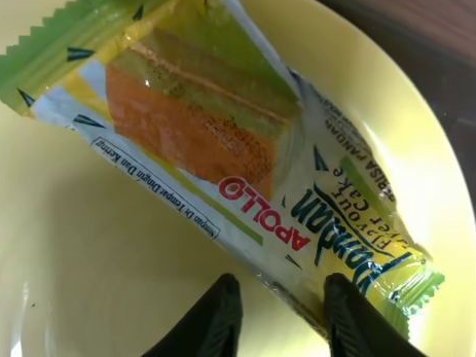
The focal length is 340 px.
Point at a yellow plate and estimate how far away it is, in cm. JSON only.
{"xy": [72, 248], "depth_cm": 8.9}
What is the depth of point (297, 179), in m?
0.094
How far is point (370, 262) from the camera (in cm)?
10.1
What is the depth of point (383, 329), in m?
0.067
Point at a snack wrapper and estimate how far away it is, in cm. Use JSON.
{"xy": [149, 69], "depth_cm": 8.0}
